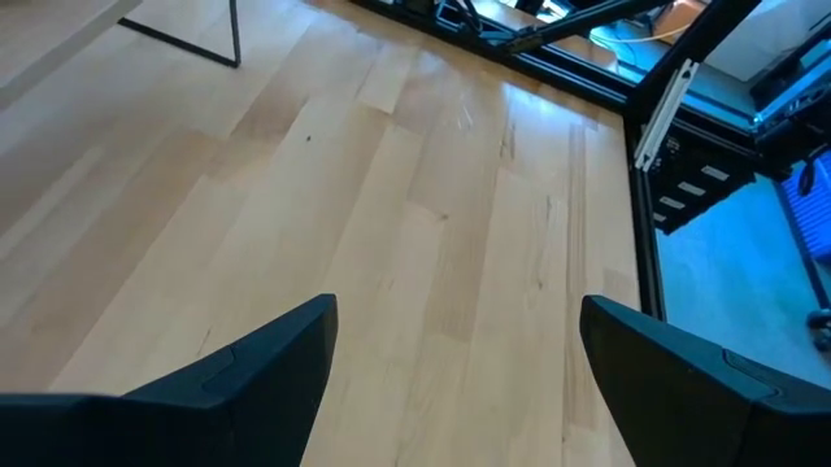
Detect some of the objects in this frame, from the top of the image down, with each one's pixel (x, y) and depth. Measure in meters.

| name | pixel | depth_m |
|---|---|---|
| black metal frame | [234, 62] | 0.467 |
| black metal frame | [564, 70] | 0.634 |
| silver metal bracket | [648, 148] | 0.588 |

